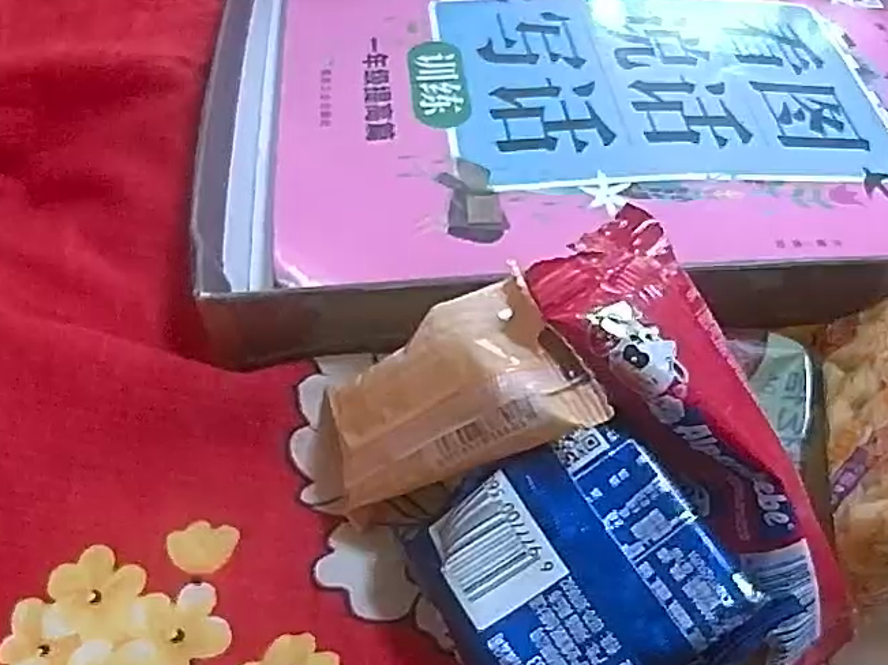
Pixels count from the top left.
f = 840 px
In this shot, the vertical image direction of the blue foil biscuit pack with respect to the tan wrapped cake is down.
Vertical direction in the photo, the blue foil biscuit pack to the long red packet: up.
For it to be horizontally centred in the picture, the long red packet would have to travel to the left.
